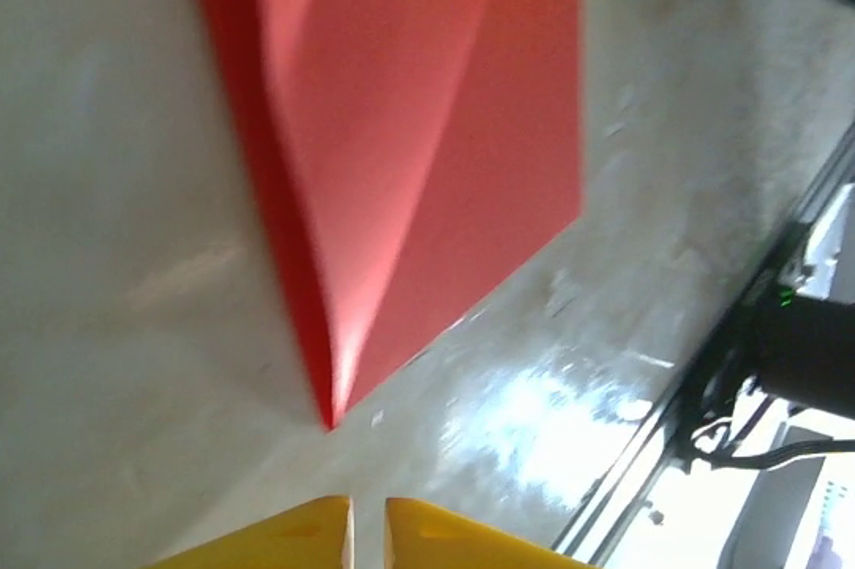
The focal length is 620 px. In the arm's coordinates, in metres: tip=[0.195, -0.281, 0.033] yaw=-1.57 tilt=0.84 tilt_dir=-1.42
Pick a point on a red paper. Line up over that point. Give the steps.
Red paper: at (397, 51)
Spot straight below the gripper: (274, 469)
Offset right in the image ≈ 0.028 m
Offset up in the image ≈ 0.068 m
Image right, in the arm's axes = (cos(yaw), sin(yaw)) = (cos(-1.57), sin(-1.57)) = (0.001, -1.000)
Image up, in the arm's axes = (-sin(yaw), cos(yaw)) = (1.000, 0.001)
Move = offset right × image right + offset up × image up = 0.028 × (0.001, -1.000) + 0.068 × (1.000, 0.001) = (0.068, -0.028) m
New position = tip + move = (0.195, -0.281) + (0.068, -0.028) = (0.263, -0.309) m
Distance to move = √(0.068² + (-0.028)²) = 0.074 m
Lined up to begin with (within 0.02 m)? 0.074 ≥ 0.02, so no
